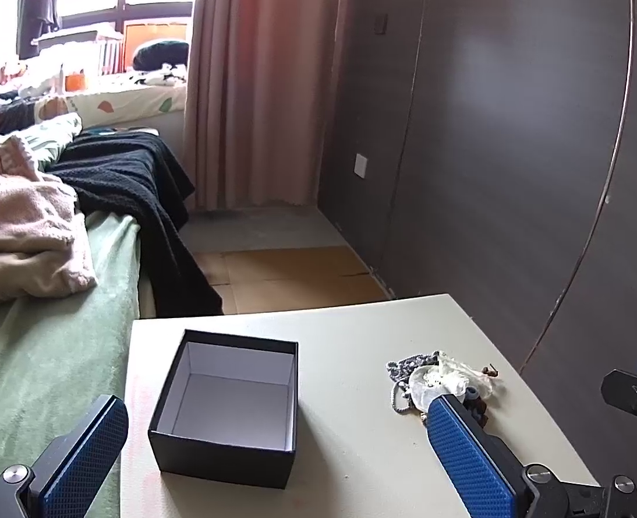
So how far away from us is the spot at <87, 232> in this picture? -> around 0.545 m
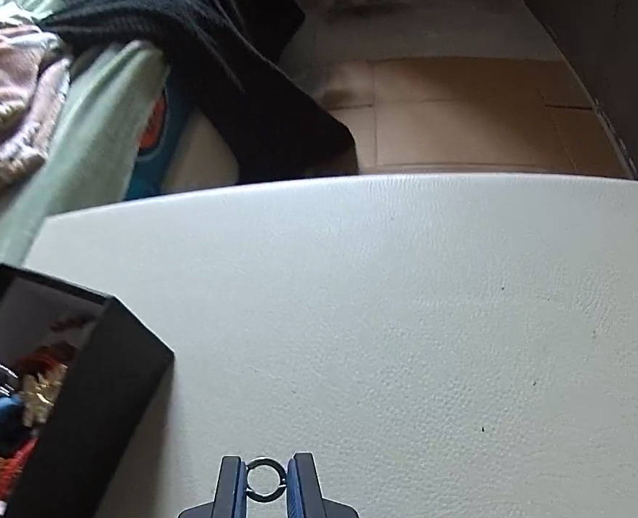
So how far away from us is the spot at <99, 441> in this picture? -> around 0.179 m
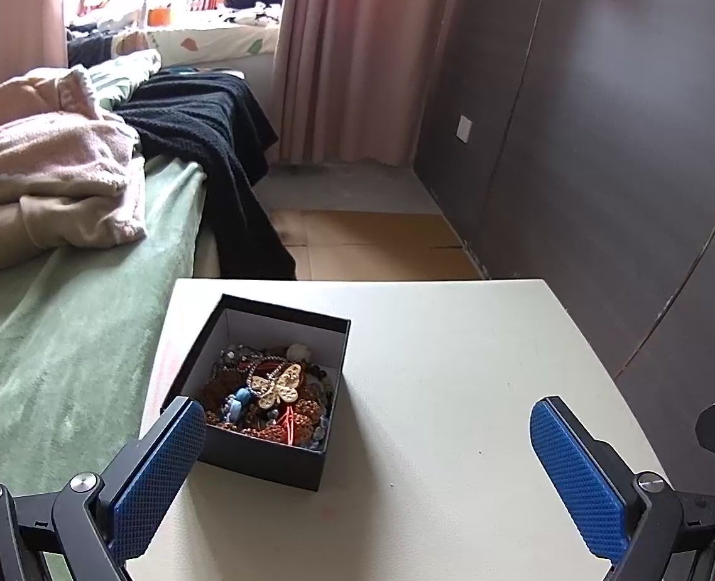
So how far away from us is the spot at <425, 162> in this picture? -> around 1.663 m
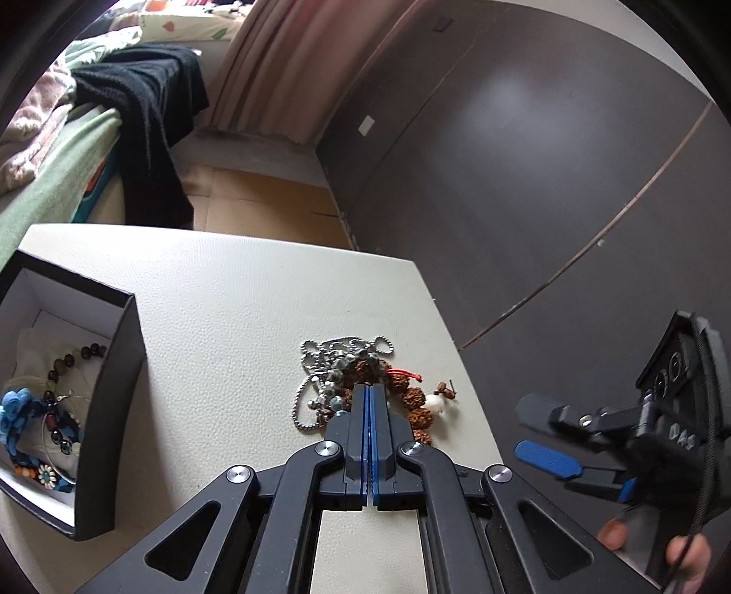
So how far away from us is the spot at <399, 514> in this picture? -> around 0.149 m
